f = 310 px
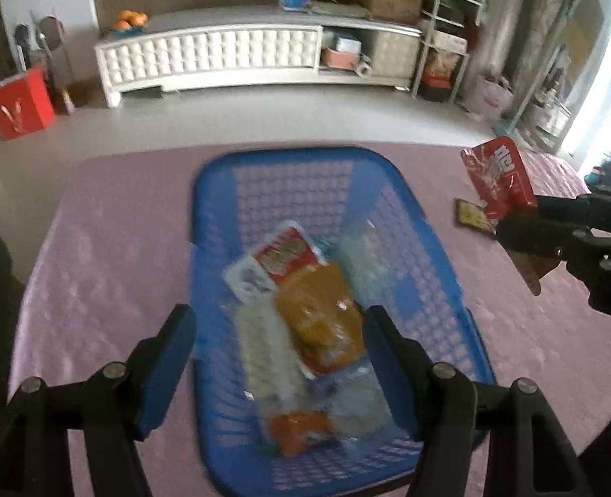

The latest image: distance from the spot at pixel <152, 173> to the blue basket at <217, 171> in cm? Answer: 22.7
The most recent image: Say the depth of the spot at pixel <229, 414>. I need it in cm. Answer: 18.1
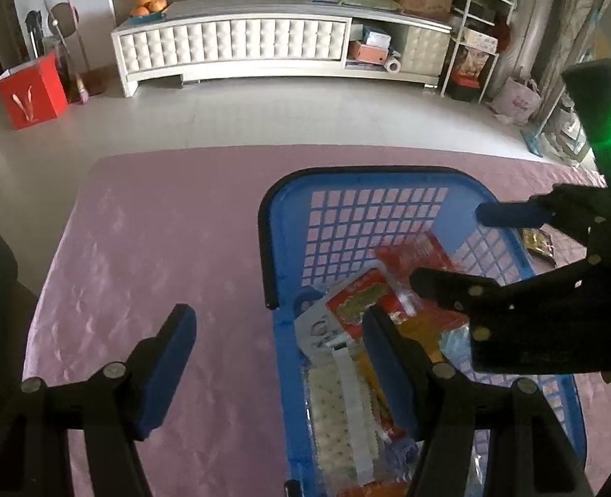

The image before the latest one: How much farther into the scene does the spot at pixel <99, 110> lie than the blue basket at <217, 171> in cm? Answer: 103.0
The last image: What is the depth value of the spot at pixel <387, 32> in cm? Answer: 129.2
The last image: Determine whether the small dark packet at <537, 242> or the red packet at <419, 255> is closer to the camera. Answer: red packet
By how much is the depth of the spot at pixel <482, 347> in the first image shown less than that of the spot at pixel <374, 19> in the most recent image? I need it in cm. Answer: 96.6
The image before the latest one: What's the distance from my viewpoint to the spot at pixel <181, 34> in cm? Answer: 110.3
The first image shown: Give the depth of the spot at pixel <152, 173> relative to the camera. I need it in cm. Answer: 41.4
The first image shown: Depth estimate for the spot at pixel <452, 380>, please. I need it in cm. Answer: 7.2
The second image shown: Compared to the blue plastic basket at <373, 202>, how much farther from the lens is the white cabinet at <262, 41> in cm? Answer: 96.4
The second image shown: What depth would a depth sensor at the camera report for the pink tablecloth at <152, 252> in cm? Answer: 29.8
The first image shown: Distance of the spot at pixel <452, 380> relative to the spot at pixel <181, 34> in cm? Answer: 158.5
